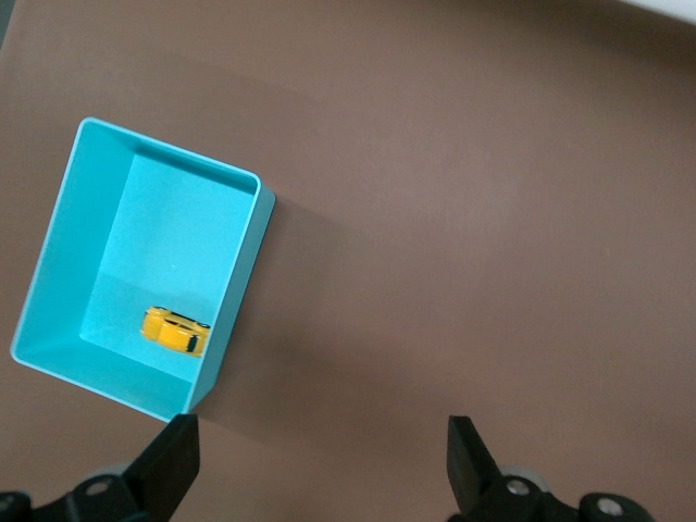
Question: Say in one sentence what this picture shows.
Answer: A view from above of a blue bin holding a yellow toy car on a brown surface, with your black gripper fingers at the bottom edge.

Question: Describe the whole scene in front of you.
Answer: A bright blue, open rectangular bin sits at an angle on a plain brown surface, with a small yellow toy car inside it. Two dark gripper fingers reach in from the bottom edge, and the rest of the surface is mostly empty.

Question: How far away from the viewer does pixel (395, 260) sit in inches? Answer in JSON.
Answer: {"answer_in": 22.9}

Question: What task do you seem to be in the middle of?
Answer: Possibly moving a toy car into or out of a bin

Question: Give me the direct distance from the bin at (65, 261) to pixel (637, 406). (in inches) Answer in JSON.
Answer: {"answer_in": 30.9}

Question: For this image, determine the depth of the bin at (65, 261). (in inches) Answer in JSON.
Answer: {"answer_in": 21.8}

